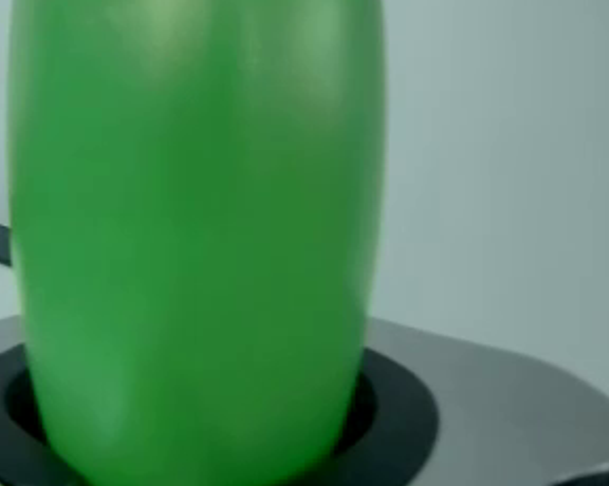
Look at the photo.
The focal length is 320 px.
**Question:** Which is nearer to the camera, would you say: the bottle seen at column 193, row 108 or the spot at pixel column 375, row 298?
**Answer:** The bottle seen at column 193, row 108

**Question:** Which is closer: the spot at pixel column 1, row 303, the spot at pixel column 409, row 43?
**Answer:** The spot at pixel column 1, row 303

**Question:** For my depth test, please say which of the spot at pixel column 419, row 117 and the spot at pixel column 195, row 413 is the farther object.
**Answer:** The spot at pixel column 419, row 117

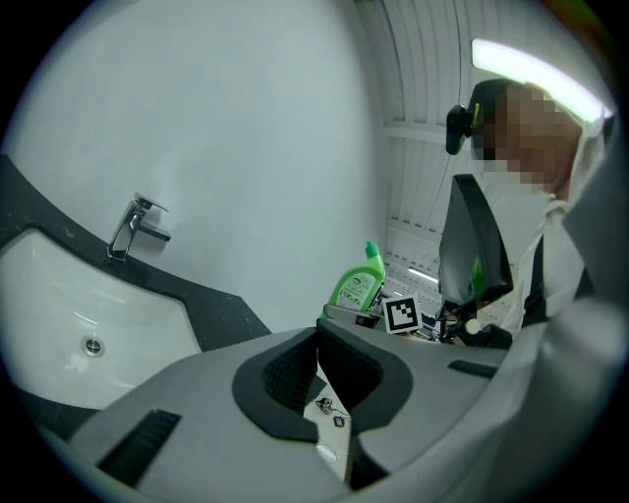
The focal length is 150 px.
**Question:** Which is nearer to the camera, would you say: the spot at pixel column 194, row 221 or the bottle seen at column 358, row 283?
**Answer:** The bottle seen at column 358, row 283

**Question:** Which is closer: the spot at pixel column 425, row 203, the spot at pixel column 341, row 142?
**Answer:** The spot at pixel column 341, row 142

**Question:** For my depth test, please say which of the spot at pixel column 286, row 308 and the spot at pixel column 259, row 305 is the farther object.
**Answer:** The spot at pixel column 286, row 308

